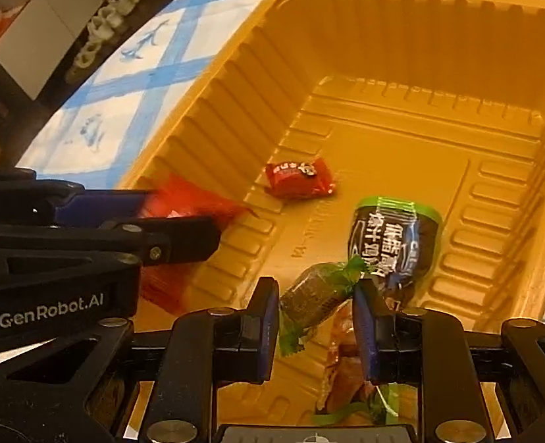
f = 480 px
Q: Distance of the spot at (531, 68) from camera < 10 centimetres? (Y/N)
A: N
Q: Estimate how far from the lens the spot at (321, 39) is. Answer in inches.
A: 12 inches
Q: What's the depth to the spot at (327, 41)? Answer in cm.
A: 31 centimetres
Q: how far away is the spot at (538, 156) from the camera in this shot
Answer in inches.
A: 9 inches
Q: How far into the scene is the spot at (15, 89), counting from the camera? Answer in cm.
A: 187 centimetres
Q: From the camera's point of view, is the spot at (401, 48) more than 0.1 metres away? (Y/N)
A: Y
